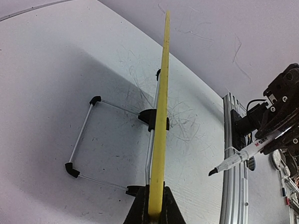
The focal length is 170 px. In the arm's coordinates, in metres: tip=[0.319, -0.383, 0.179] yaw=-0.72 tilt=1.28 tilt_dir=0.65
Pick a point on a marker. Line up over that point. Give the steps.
Marker: pixel (240, 156)
Spot straight below the gripper: (90, 213)
Error right in the picture: about 0.056 m
Error up in the picture: about 0.024 m
Picture right, in the arm's axes = (cos(yaw), sin(yaw)) = (cos(-0.72), sin(-0.72)) = (0.752, -0.659)
Picture up, in the arm's axes = (-sin(yaw), cos(yaw)) = (0.659, 0.752)
Move = error right * picture right + error up * picture up = 0.056 * (0.752, -0.659) + 0.024 * (0.659, 0.752) = (0.058, -0.019) m
New position = tip + move = (0.319, -0.383) + (0.058, -0.019) = (0.377, -0.402) m
Distance to move = sqrt(0.058^2 + (-0.019)^2) = 0.061 m
Already lined up (within 0.02 m)? 0.061 >= 0.02, so no
